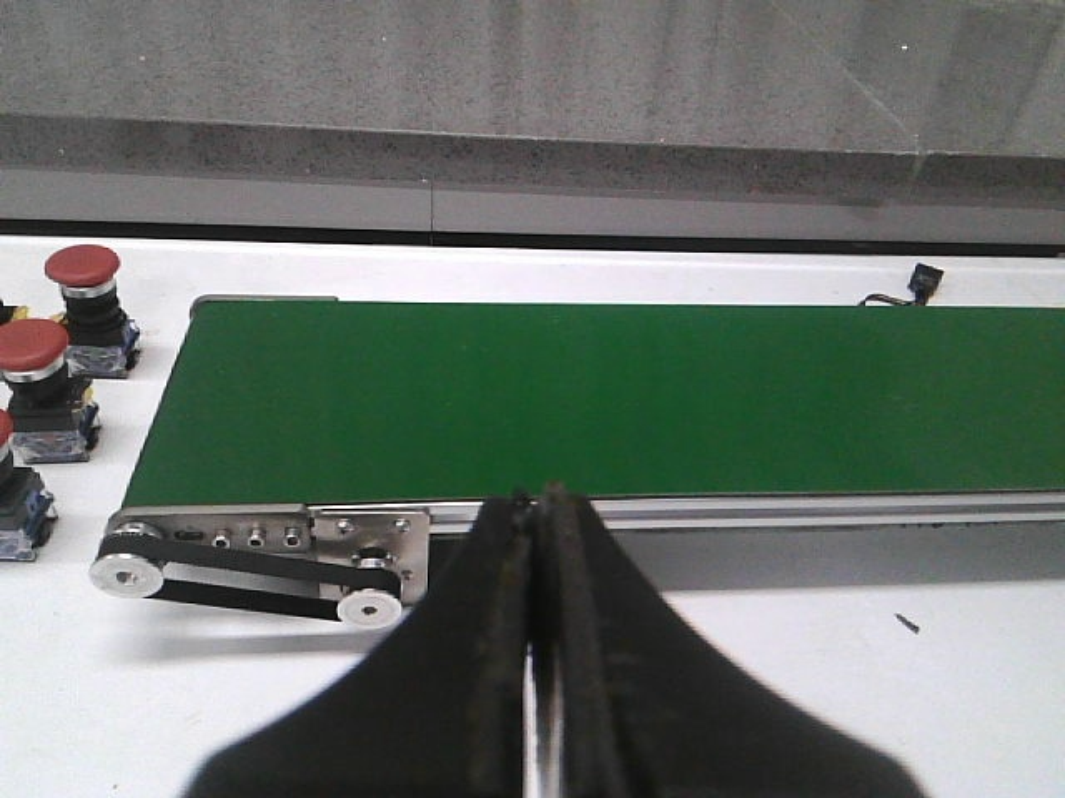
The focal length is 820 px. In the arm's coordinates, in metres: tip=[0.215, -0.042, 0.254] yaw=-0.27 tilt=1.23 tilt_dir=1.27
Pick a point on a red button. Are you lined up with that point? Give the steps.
Red button: pixel (87, 265)
Going straight down, the gripper lands: below the image
Error right in the image: about -0.229 m
Error up in the image: about 0.323 m
Image right, in the arm's axes = (cos(yaw), sin(yaw)) = (cos(-0.27), sin(-0.27)) = (0.964, -0.267)
Image up, in the arm's axes = (-sin(yaw), cos(yaw)) = (0.267, 0.964)
Move = error right * image right + error up * image up = -0.229 * (0.964, -0.267) + 0.323 * (0.267, 0.964) = (-0.135, 0.373) m
Goal = tip + move = (0.215, -0.042) + (-0.135, 0.373) = (0.080, 0.331) m
Distance to move = sqrt((-0.135)^2 + 0.373^2) = 0.397 m
Lined up (within 0.02 m)? 0.397 >= 0.02, so no
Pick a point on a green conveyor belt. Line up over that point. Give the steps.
Green conveyor belt: pixel (308, 403)
Going straight down, the gripper lands: below the image
Error right in the image: about -0.089 m
Error up in the image: about 0.228 m
Image right, in the arm's axes = (cos(yaw), sin(yaw)) = (cos(-0.27), sin(-0.27)) = (0.964, -0.267)
Image up, in the arm's axes = (-sin(yaw), cos(yaw)) = (0.267, 0.964)
Move = error right * image right + error up * image up = -0.089 * (0.964, -0.267) + 0.228 * (0.267, 0.964) = (-0.025, 0.244) m
Goal = tip + move = (0.215, -0.042) + (-0.025, 0.244) = (0.190, 0.202) m
Distance to move = sqrt((-0.025)^2 + 0.244^2) = 0.245 m
Lined up before moving (within 0.02 m)? 0.245 >= 0.02, so no
